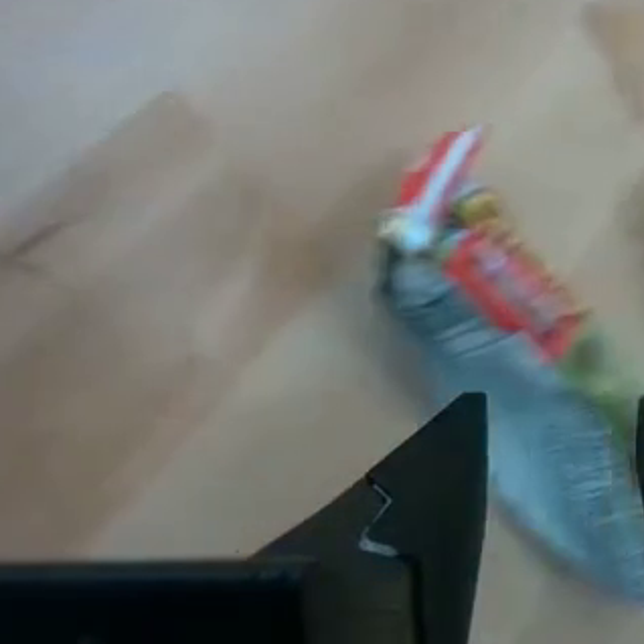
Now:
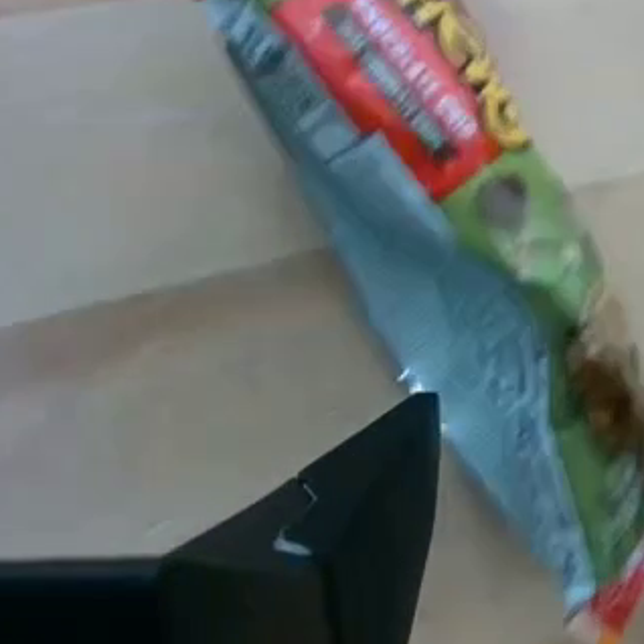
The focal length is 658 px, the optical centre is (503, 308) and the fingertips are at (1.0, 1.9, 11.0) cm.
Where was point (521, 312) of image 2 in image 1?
[595, 421]
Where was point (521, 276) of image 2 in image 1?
[597, 400]
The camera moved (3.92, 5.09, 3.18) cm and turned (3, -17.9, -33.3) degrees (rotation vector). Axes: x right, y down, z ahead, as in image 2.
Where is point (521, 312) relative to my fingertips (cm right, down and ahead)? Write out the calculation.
Same point in image 1: (595, 421)
Lens distortion: small
Without the rotation = (595, 421) rotated by (-3, 17.9, 33.3) degrees = (713, 562)
Shift in y = 562 - 312 = 250 px
Pixels from centre = 562 - 308 = 254 px
Depth = (focal length * move down - pixels from centre * move ahead) / shift = (658 * 5.09 - 254 * 3.18) / 250 = (3349.22 - 807.72) / 250 = 2541.5 / 250 = 10.2 cm
Right of the camera = (x - centre x) * depth / focal length = (521 - 503) * 10.2 / 658 = 0.3 cm
Down from the camera = (y - centre y) * depth / focal length = (312 - 308) * 10.2 / 658 = 0.1 cm
From the fingertips = (right, down, depth) - fingertips = (0.3, 0.1, 10.2) - (1.0, 1.9, 11.0) = (-0.7, -1.8, -0.8) cm
If I closed now, would that point be between the fingertips? no
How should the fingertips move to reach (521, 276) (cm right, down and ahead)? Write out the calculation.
Same point in image 1: (597, 400)
Lens distortion: small
Without the rotation = (597, 400) rotated by (-3, 17.9, 33.3) degrees = (728, 545)
Shift in y = 545 - 276 = 269 px
Pixels from centre = 545 - 308 = 237 px
Depth = (focal length * move down - pixels from centre * move ahead) / shift = (658 * 5.09 - 237 * 3.18) / 269 = (3349.22 - 753.66) / 269 = 2595.56 / 269 = 9.6 cm
Right of the camera = (x - centre x) * depth / focal length = (521 - 503) * 9.6 / 658 = 0.3 cm
Down from the camera = (y - centre y) * depth / focal length = (276 - 308) * 9.6 / 658 = -0.5 cm
From the fingertips = (right, down, depth) - fingertips = (0.3, -0.5, 9.6) - (1.0, 1.9, 11.0) = (-0.7, -2.4, -1.4) cm
If I closed now, would that point be between the fingertips? no
